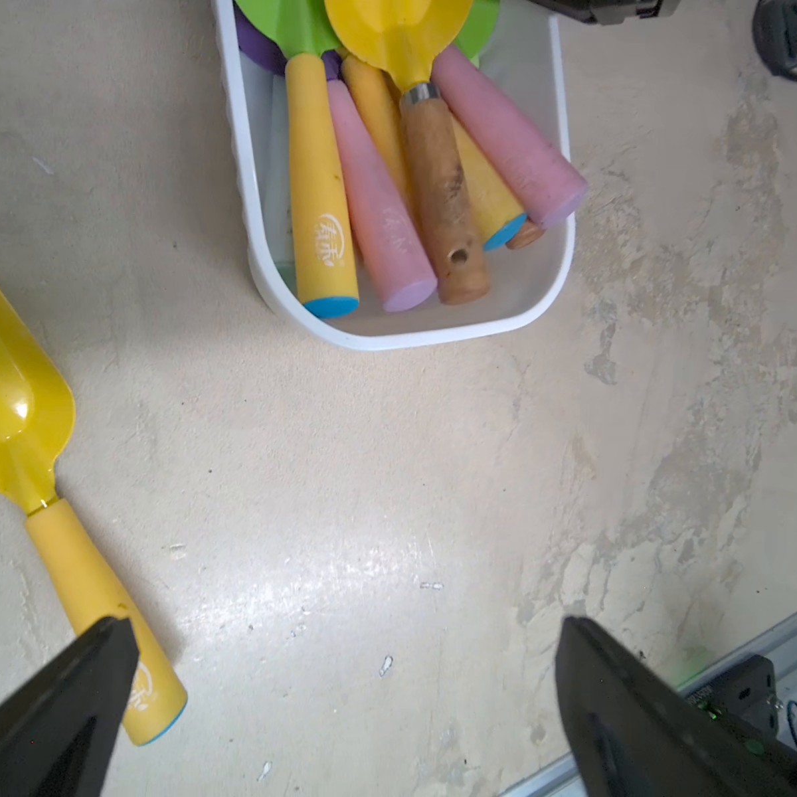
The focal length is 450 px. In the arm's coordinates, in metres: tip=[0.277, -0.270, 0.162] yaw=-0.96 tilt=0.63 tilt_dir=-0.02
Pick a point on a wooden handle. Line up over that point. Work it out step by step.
Wooden handle: pixel (443, 194)
Spot straight below the gripper: (235, 501)
Gap right in the image: about 0.071 m
Gap up in the image: about 0.127 m
Image right, in the arm's axes = (cos(yaw), sin(yaw)) = (cos(-0.96), sin(-0.96)) = (0.574, -0.819)
Image up, in the arm's axes = (-sin(yaw), cos(yaw)) = (0.819, 0.574)
Move = gap right * image right + gap up * image up = 0.071 * (0.574, -0.819) + 0.127 * (0.819, 0.574) = (0.145, 0.015) m
Goal = tip + move = (0.277, -0.270) + (0.145, 0.015) = (0.422, -0.255) m
Length of the move = sqrt(0.145^2 + 0.015^2) = 0.146 m
Lined up to begin with (within 0.02 m)? 0.146 >= 0.02, so no
